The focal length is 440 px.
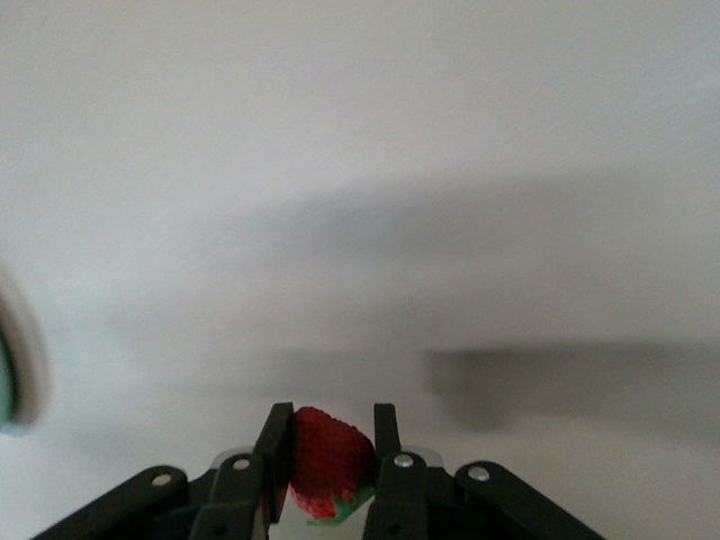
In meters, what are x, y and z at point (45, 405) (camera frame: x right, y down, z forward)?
(-0.286, 0.121, 0.389)

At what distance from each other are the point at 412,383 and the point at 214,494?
0.12 m

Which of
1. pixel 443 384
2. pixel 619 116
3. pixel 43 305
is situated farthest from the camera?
pixel 43 305

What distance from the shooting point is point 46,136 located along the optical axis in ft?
0.95

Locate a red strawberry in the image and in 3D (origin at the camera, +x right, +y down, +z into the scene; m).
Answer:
(329, 459), at (-0.011, 0.060, 0.139)

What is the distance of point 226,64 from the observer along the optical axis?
0.685 ft

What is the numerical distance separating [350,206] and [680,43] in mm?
127

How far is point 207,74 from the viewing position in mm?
216

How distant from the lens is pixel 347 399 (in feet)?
0.74

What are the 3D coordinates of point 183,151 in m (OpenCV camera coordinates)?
(-0.097, -0.066, 0.236)

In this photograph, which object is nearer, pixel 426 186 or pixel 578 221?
pixel 578 221

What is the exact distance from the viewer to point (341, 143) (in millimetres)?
191

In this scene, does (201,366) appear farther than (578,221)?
Yes

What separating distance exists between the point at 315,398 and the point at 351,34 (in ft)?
0.58

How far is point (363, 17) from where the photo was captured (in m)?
0.17

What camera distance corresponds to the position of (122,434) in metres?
0.34

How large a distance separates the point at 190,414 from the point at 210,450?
0.090ft

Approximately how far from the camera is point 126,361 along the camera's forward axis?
1.022 feet
